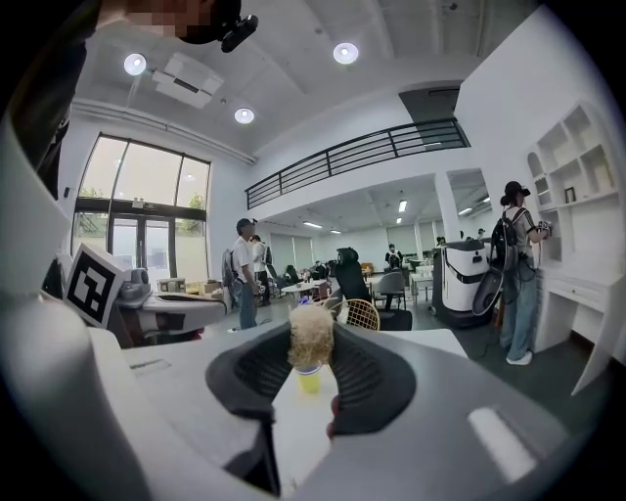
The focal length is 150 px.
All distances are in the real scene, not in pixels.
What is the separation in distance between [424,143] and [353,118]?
1.872 meters

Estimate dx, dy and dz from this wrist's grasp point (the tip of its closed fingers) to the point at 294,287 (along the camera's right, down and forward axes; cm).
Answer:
(-29.3, 52.6, 213.2)

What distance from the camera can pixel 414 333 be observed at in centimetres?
48.4

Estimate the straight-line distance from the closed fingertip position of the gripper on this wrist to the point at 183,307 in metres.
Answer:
0.135

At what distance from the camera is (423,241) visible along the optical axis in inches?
190.85

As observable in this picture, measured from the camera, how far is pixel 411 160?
226.7 cm

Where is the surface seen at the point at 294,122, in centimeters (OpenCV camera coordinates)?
(-57.5, -379.1, 357.6)

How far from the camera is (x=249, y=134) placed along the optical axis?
3898 mm

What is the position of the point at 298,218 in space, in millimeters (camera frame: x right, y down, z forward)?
(-544, -1105, 5129)

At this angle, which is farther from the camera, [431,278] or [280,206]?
[280,206]

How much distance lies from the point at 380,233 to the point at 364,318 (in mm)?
5299

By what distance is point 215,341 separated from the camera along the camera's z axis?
6.4 centimetres

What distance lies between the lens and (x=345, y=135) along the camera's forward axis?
3.102m

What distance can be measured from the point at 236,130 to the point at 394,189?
16.659 ft

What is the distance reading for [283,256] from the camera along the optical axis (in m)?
5.574

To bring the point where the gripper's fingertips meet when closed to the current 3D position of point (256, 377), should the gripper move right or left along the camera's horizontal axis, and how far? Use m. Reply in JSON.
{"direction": "left", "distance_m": 0.023}

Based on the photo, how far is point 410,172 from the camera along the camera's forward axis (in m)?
2.303

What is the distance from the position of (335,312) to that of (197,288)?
383.1 centimetres

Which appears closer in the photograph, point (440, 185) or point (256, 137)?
point (440, 185)

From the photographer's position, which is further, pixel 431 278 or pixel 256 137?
pixel 256 137

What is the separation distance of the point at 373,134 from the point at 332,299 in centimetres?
362.2

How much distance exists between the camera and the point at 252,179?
15.054 feet

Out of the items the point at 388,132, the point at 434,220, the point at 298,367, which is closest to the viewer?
the point at 298,367

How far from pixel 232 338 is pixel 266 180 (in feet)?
15.879

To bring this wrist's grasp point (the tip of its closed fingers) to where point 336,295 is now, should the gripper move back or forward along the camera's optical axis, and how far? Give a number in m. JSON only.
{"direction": "forward", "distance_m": 1.129}

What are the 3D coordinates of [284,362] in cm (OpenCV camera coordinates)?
(-2.0, 7.5, 8.3)

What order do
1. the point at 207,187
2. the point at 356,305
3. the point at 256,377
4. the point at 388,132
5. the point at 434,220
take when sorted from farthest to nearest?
the point at 434,220 → the point at 207,187 → the point at 388,132 → the point at 356,305 → the point at 256,377
